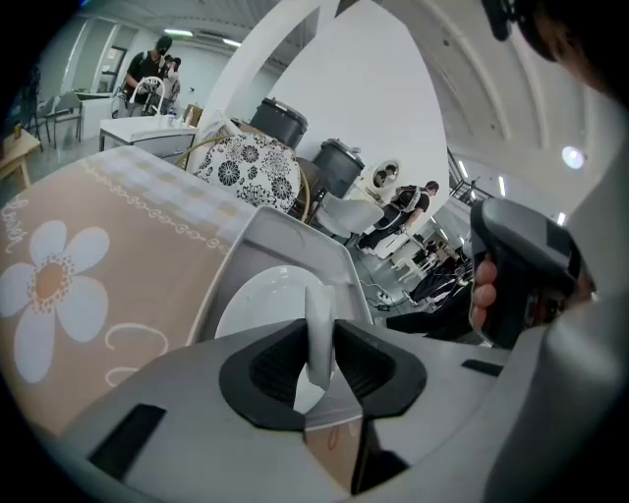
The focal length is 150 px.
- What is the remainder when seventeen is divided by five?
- The remainder is two.
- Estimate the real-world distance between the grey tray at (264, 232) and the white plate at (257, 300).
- 12.0 cm
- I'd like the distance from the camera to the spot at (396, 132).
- 184.9 cm
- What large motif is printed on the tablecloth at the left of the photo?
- A white flower
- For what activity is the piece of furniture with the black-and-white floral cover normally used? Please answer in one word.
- Sitting
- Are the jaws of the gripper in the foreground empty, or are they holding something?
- The jaws are holding a pale, whitish object.
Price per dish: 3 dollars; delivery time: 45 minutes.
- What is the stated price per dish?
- 3 dollars
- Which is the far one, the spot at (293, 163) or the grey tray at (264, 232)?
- the spot at (293, 163)
